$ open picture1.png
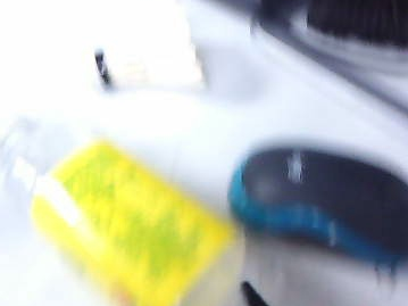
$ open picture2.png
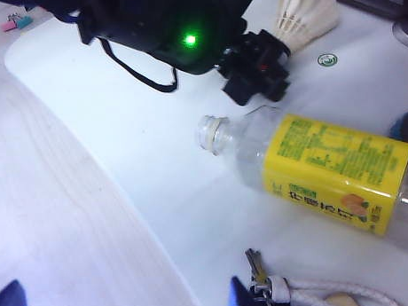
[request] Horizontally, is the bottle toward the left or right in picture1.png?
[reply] Left.
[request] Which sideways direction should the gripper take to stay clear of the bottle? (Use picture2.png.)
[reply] Left.
